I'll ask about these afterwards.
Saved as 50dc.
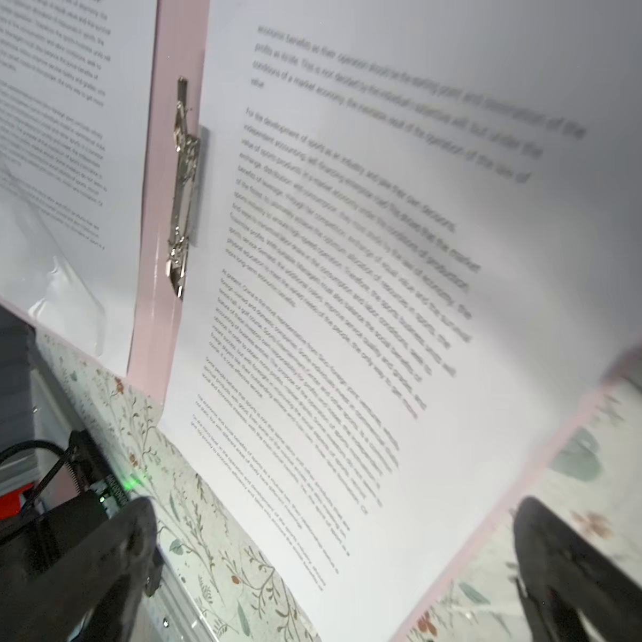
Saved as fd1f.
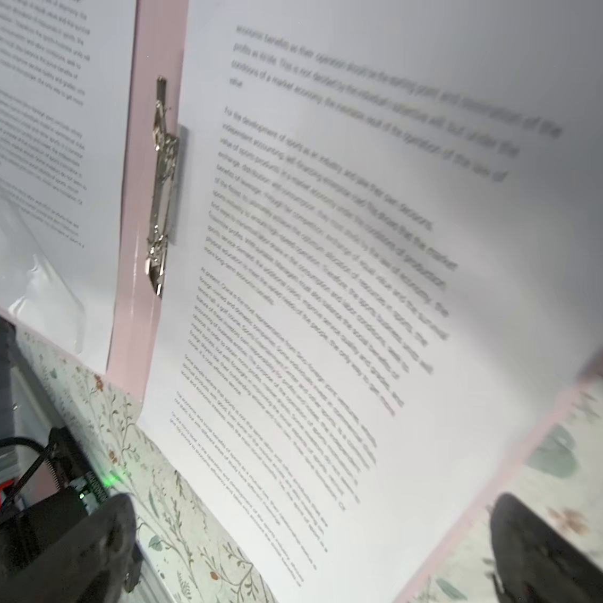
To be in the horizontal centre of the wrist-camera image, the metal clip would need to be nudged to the right.
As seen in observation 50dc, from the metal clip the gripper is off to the right.
